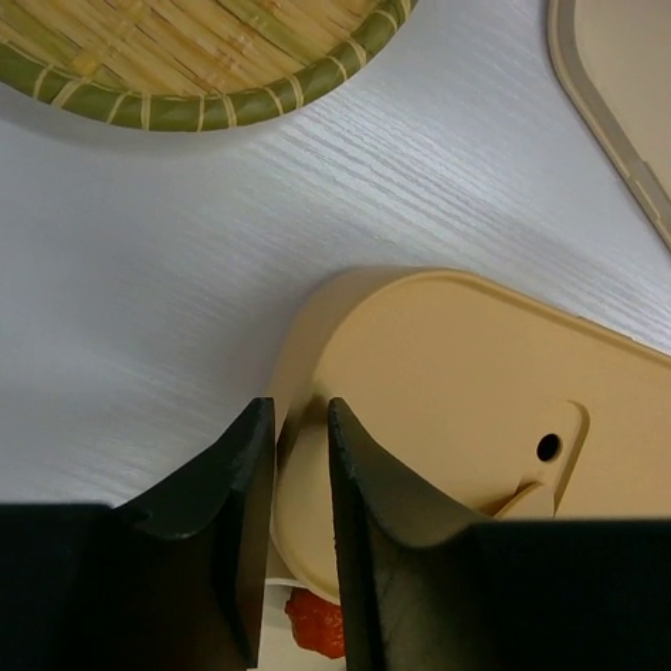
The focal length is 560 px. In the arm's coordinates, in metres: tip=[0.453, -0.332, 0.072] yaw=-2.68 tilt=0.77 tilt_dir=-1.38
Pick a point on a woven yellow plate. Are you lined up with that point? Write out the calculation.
Woven yellow plate: at (152, 64)
Going straight down, the gripper lands at: (297, 412)
Error right in the picture ≈ -0.034 m
Error up in the picture ≈ 0.096 m
Picture right, in the arm's axes = (cos(yaw), sin(yaw)) = (cos(-2.68), sin(-2.68)) = (-0.895, -0.445)
Picture up, in the arm's axes = (-sin(yaw), cos(yaw)) = (0.445, -0.895)
Move = error right × picture right + error up × picture up = -0.034 × (-0.895, -0.445) + 0.096 × (0.445, -0.895) = (0.073, -0.071) m
Target = tip + move = (0.453, -0.332) + (0.073, -0.071) = (0.526, -0.403) m
Length of the move = √(0.073² + (-0.071)²) = 0.102 m
Lined up (within 0.02 m)? 0.102 ≥ 0.02, so no
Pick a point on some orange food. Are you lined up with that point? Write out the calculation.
Orange food: at (317, 617)
Going straight down, the gripper lands at: (297, 412)
Error right in the picture ≈ 0.012 m
Error up in the picture ≈ -0.076 m
Picture right, in the arm's axes = (cos(yaw), sin(yaw)) = (cos(-2.68), sin(-2.68)) = (-0.895, -0.445)
Picture up, in the arm's axes = (-sin(yaw), cos(yaw)) = (0.445, -0.895)
Move = error right × picture right + error up × picture up = 0.012 × (-0.895, -0.445) + (-0.076) × (0.445, -0.895) = (-0.045, 0.063) m
Target = tip + move = (0.453, -0.332) + (-0.045, 0.063) = (0.408, -0.269) m
Length of the move = √((-0.045)² + 0.063²) = 0.077 m
Lined up (within 0.02 m)? 0.077 ≥ 0.02, so no
